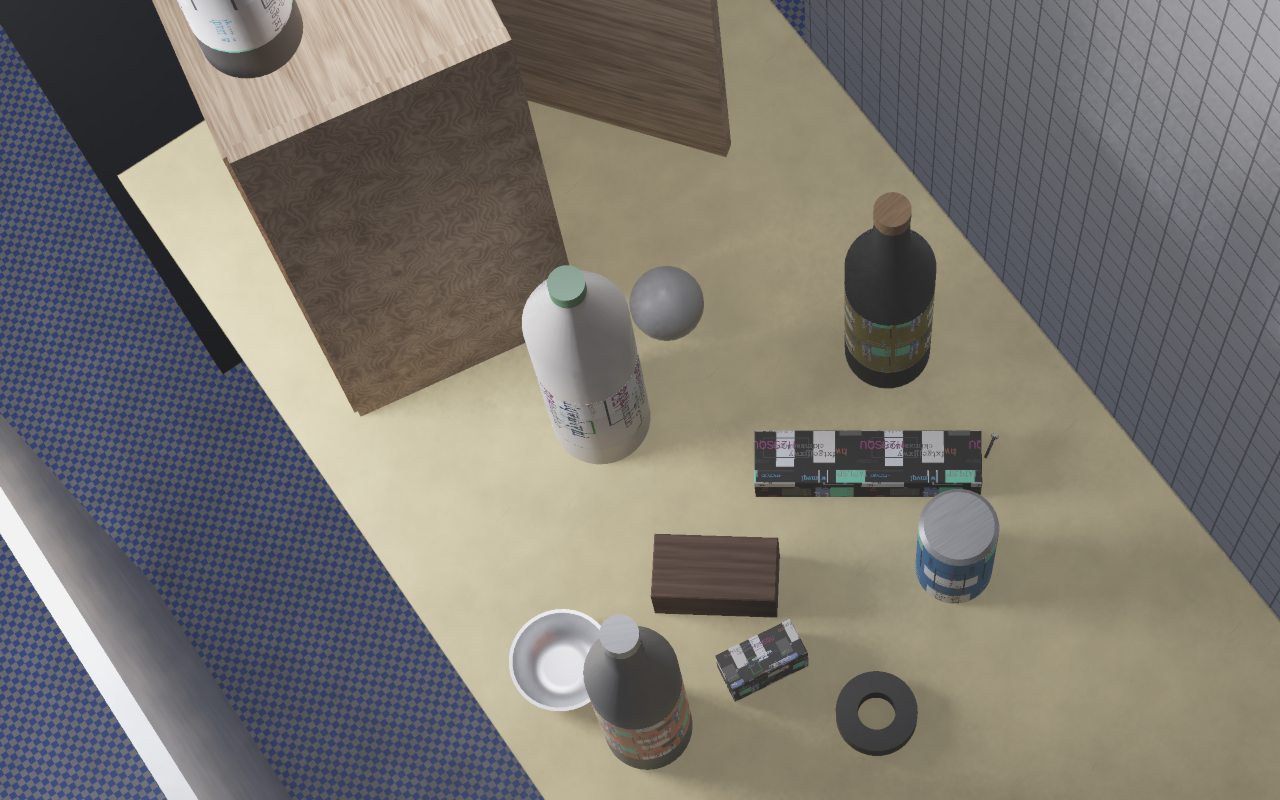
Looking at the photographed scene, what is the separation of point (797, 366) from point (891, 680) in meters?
0.303

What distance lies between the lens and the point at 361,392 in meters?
2.307

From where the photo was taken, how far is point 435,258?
2.135 meters

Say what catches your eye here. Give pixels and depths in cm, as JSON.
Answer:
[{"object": "can", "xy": [956, 545], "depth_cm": 214.5}]

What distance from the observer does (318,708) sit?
10.644ft

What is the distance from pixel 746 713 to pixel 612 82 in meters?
0.574

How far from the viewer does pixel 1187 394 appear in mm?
2712

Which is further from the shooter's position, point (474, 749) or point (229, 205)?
point (474, 749)

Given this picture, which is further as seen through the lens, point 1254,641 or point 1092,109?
point 1092,109

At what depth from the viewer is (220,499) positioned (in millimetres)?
3349

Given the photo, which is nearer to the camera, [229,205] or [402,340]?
[402,340]

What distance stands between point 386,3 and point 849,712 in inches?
28.68

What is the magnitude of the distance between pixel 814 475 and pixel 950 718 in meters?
0.237

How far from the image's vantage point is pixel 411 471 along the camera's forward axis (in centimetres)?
233.2

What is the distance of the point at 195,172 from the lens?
2.451 metres

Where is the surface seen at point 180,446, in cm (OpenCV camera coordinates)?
(-59.2, 6.0, 337.8)

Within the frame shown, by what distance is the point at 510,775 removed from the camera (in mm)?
3197

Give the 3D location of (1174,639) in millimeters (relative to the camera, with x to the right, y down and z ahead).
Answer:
(454, 204, 2228)
